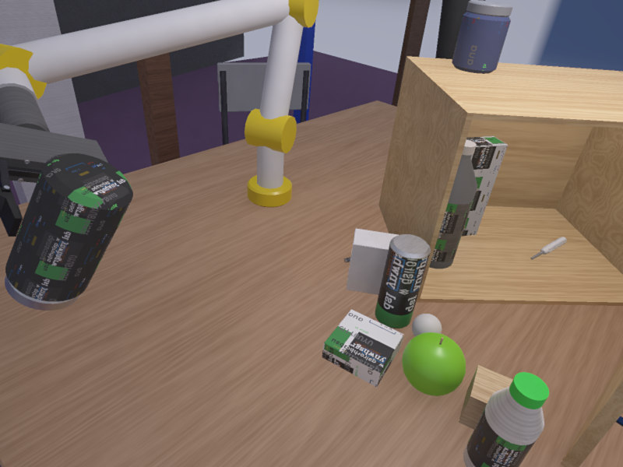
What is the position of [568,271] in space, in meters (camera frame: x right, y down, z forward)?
(0.450, 0.066, 0.750)

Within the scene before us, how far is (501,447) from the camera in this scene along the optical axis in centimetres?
40.6

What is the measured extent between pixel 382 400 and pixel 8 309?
51.8 cm

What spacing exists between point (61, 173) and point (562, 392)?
2.028ft

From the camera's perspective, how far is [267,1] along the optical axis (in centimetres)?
70.9

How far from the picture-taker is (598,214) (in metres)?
0.815

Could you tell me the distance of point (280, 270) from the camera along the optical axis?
70.5cm

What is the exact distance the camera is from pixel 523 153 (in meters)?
0.861

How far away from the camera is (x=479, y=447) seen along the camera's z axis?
1.410 ft

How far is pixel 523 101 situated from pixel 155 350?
0.576 m

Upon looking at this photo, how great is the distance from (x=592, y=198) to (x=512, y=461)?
0.620m

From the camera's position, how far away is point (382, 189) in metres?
0.881

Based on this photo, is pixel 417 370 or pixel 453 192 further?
pixel 453 192

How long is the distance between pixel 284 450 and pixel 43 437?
0.827 feet

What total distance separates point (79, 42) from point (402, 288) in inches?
21.52

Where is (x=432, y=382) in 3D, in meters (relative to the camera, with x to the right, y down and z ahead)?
(0.139, 0.171, 0.490)

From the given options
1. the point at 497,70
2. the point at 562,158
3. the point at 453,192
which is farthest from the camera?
the point at 562,158

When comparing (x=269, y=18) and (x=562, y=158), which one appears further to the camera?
(x=562, y=158)

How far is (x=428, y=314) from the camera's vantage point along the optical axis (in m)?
0.588

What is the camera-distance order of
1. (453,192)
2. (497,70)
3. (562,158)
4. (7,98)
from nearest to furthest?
(7,98) < (453,192) < (497,70) < (562,158)

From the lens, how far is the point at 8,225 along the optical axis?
0.397m

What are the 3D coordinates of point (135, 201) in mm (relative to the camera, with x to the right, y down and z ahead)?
(-349, -62, 848)
